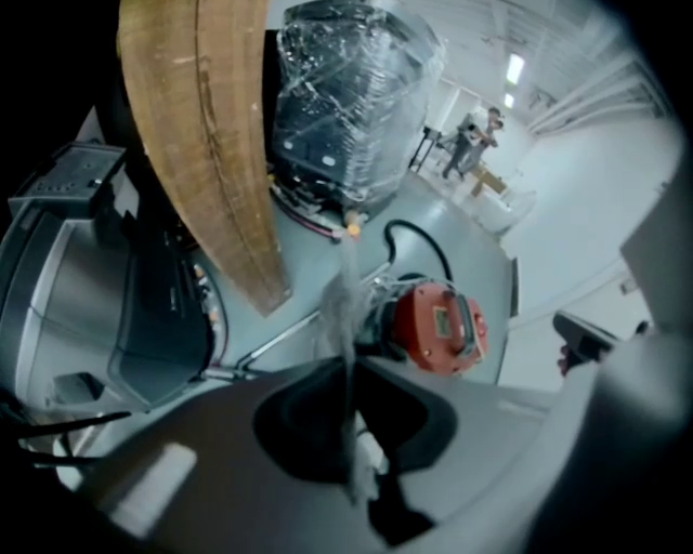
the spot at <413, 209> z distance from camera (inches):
49.0
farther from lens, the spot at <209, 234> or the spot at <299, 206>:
spot at <299, 206>
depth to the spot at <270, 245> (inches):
14.2
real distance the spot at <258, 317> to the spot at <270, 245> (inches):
15.6
